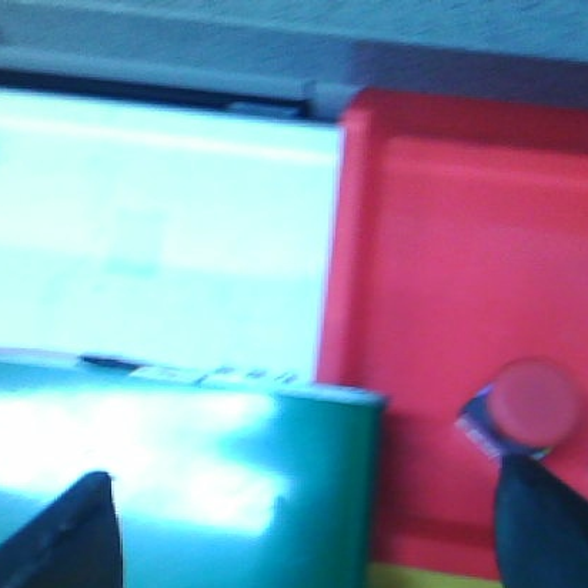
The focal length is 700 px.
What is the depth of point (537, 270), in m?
0.383
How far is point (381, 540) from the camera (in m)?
0.325
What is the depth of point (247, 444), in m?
0.299
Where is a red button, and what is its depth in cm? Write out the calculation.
Location: (535, 398)
Opposite edges: (515, 440), (554, 363)
Span in the image = sqrt((554 - 515)^2 + (440 - 363)^2) = 86 px
Actual span ≈ 3.6 cm
Distance = focal length * actual span / span in the image = 700 * 3.6 / 86 = 29.3 cm
